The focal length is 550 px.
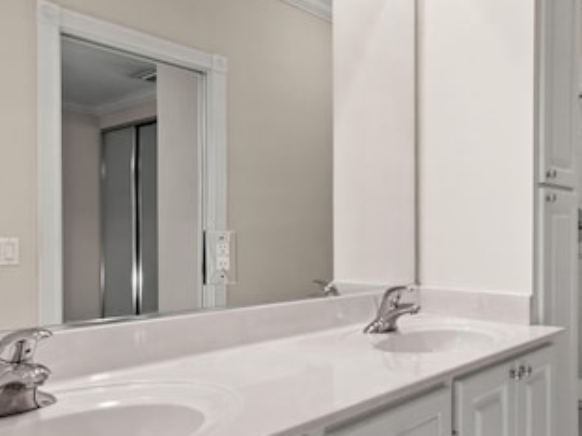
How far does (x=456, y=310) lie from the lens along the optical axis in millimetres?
1782

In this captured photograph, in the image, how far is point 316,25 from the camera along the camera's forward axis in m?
1.68

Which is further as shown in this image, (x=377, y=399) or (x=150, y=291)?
(x=150, y=291)

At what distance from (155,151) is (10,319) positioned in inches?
16.8

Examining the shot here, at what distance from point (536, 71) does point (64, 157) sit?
51.0 inches

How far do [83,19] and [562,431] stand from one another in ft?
5.81

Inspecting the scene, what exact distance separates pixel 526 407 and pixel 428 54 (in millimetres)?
1227

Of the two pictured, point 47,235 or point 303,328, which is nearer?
point 47,235

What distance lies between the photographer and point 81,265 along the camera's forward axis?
1157 mm

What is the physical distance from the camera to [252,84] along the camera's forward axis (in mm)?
1477

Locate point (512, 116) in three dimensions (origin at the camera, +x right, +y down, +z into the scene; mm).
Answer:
(688, -317, 1662)

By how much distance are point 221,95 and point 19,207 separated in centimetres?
52

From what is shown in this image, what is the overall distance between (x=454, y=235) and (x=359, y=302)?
0.40 meters

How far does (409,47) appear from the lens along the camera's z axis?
196 centimetres

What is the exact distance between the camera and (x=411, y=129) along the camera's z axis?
194 centimetres

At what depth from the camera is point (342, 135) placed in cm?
175

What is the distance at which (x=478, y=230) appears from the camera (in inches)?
69.0

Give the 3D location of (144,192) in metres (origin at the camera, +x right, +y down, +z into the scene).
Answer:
(-0.29, -0.05, 1.24)

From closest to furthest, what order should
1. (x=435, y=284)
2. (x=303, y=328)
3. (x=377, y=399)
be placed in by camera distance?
1. (x=377, y=399)
2. (x=303, y=328)
3. (x=435, y=284)

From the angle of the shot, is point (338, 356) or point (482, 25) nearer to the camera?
point (338, 356)

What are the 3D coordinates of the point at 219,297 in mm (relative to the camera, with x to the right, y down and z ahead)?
(-165, 196, 1385)

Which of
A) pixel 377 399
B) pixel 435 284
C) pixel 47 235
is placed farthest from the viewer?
pixel 435 284

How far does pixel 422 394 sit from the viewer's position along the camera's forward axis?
1049mm
